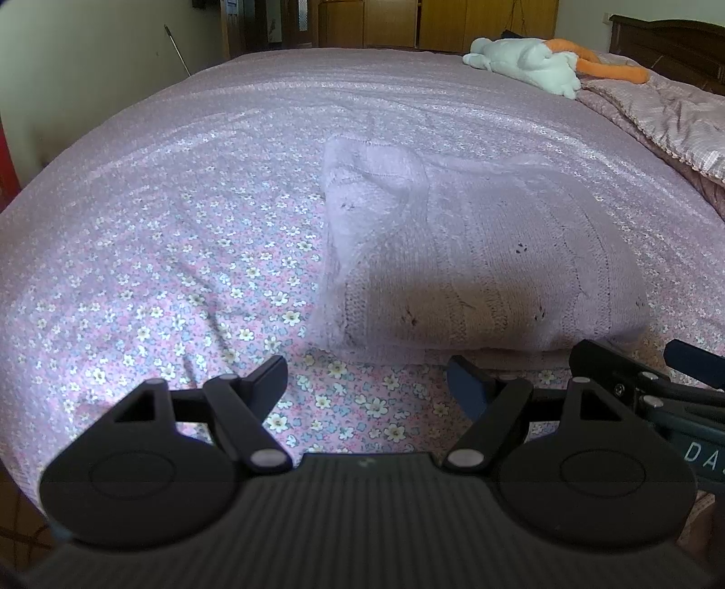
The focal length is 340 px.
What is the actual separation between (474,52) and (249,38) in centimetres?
238.3

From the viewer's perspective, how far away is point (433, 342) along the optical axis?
0.162 meters

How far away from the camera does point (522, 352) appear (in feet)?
0.608

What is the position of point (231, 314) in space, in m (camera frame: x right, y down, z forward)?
(-0.088, 0.021, 0.208)

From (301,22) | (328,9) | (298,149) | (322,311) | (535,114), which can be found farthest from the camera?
(301,22)

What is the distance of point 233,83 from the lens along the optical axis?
70.0cm

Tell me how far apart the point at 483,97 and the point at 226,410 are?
2.570ft

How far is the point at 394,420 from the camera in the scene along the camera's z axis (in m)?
0.170

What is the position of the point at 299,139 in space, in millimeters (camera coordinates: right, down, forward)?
(-87, -184, 404)

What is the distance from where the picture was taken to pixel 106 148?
0.444 metres

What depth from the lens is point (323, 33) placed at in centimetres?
237.0

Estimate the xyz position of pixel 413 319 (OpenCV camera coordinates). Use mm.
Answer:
(22, 18, 158)

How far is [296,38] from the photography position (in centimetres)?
266.5

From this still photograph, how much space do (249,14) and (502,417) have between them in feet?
12.087

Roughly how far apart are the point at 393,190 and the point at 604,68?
118.3 centimetres

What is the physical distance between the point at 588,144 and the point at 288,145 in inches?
20.93

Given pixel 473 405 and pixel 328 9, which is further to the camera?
pixel 328 9

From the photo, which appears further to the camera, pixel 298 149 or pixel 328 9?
pixel 328 9

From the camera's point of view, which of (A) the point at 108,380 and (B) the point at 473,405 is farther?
(A) the point at 108,380

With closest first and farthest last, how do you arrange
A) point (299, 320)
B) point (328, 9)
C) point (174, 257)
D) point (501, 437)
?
point (501, 437)
point (299, 320)
point (174, 257)
point (328, 9)

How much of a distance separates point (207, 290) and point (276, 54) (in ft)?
4.481

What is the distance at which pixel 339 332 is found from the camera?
0.149 m

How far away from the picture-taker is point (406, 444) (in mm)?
160
